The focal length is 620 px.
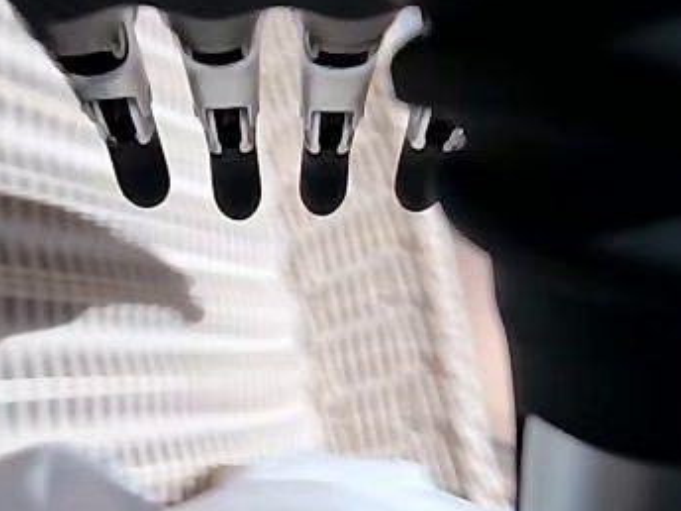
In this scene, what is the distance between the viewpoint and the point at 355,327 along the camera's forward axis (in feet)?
0.771

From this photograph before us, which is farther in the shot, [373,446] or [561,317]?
[373,446]

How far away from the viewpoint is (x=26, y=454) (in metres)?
0.117

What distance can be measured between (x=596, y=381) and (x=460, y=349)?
0.171 meters

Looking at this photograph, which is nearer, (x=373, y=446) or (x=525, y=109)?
(x=525, y=109)

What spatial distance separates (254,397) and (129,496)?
0.222ft

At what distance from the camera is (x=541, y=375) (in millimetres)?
67

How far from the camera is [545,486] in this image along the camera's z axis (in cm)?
7.2

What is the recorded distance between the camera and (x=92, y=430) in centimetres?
13.4

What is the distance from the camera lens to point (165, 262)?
0.180m

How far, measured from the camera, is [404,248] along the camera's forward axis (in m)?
0.240

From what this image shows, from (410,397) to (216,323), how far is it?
0.268 ft

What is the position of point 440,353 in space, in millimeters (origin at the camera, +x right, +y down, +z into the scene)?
(36, 36, 230)

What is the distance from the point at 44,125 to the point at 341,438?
143 mm

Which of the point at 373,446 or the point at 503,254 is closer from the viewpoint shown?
the point at 503,254

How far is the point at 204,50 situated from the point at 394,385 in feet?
0.488

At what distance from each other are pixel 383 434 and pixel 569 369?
6.67 inches

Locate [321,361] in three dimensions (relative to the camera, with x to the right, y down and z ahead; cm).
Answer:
(-0.7, 4.0, 23.2)

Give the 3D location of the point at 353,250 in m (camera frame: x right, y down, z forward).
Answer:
(0.004, -0.001, 0.242)

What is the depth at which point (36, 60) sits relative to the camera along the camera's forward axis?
16.3 cm

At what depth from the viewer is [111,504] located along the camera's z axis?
124 mm
